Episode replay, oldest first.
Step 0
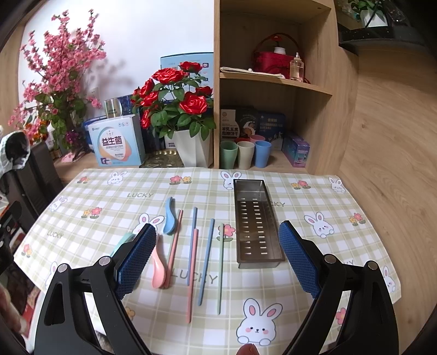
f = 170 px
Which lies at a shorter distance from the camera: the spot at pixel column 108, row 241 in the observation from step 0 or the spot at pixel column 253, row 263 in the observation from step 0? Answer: The spot at pixel column 253, row 263 in the observation from step 0
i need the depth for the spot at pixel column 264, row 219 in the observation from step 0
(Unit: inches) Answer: Roughly 17.0 inches
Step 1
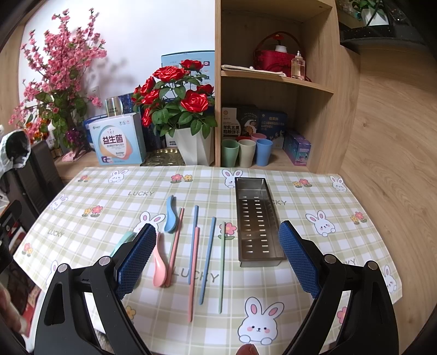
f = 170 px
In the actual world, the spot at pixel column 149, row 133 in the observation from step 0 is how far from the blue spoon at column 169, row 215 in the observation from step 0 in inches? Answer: Roughly 21.0 inches
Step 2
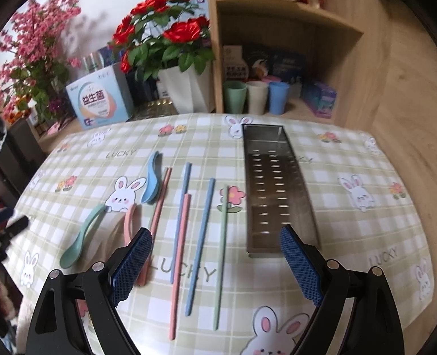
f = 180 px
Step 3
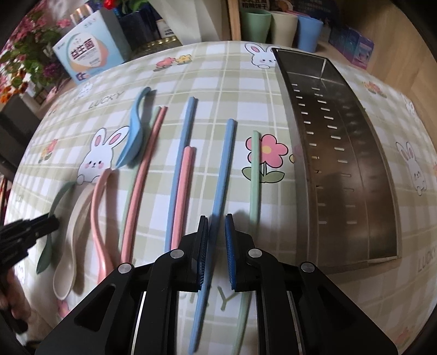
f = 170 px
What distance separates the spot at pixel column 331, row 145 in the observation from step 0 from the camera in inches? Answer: Roughly 21.5 inches
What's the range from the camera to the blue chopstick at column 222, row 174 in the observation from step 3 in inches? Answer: Roughly 5.8 inches
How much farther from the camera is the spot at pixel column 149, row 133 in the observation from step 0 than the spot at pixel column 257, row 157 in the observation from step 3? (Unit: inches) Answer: 25.1 inches
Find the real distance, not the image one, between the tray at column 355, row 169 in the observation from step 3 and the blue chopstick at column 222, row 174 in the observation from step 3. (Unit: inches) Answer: Roughly 5.6 inches
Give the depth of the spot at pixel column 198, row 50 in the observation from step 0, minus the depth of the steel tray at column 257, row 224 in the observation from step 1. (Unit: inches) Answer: 10.0 inches
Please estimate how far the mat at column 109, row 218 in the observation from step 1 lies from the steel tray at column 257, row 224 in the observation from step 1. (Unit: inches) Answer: Roughly 16.2 inches
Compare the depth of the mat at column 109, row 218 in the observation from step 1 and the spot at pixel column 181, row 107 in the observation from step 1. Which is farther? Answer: The spot at pixel column 181, row 107 in the observation from step 1
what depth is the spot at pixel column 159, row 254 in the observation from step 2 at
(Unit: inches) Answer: Roughly 8.7 inches
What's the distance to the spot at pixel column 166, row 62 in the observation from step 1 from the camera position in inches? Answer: Roughly 25.4 inches
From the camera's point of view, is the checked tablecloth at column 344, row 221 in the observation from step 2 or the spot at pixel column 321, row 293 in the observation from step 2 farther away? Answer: The checked tablecloth at column 344, row 221 in the observation from step 2
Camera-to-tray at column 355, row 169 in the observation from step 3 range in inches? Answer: Roughly 5.2 inches
